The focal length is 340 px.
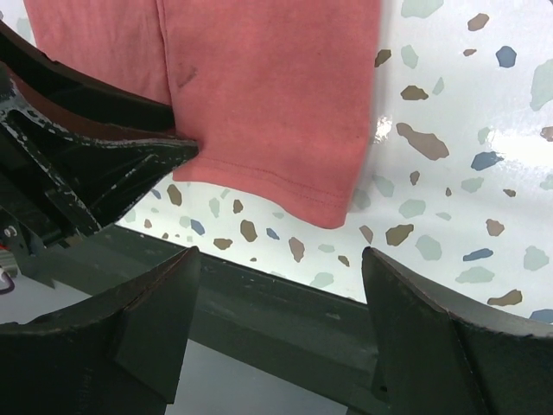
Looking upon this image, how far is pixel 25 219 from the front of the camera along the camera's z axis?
0.16 m

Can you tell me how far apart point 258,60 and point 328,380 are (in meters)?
0.26

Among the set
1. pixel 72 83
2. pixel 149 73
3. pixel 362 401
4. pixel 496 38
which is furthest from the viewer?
pixel 362 401

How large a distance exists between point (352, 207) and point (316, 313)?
0.10m

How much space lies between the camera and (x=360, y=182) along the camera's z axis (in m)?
0.21

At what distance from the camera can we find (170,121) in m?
0.23

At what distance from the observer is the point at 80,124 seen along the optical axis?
0.507 ft

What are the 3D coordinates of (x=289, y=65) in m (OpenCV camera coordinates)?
(0.003, -0.085, 0.195)

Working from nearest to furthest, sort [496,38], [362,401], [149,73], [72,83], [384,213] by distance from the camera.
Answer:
[496,38] → [72,83] → [384,213] → [149,73] → [362,401]

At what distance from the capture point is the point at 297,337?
28.6 centimetres

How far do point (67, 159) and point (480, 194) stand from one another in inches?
8.40

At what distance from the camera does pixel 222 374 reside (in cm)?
35.6

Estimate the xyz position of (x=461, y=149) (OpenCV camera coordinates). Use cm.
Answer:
(9.4, -3.4, 17.8)

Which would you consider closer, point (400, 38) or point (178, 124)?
point (400, 38)

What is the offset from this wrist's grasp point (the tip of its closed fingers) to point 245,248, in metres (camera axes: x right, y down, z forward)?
(-0.029, 0.011, 0.123)

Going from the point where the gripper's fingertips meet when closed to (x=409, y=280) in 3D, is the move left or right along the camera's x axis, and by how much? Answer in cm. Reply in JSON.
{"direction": "right", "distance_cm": 3.9}

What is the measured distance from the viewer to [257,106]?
0.21m

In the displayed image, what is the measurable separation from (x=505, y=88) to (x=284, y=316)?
0.711 ft

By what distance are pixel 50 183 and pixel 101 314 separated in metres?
0.11

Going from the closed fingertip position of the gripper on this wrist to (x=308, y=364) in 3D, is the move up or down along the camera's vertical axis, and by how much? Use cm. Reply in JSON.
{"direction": "down", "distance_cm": 11.3}

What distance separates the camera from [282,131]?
215 mm

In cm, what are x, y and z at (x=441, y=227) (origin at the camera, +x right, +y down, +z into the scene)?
(9.4, 0.9, 20.1)

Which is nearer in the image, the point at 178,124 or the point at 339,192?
the point at 339,192

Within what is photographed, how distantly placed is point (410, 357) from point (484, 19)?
0.495ft

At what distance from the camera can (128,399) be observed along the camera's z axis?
3.12 inches

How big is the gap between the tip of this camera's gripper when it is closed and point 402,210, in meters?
0.10

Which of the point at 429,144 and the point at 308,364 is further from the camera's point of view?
the point at 308,364
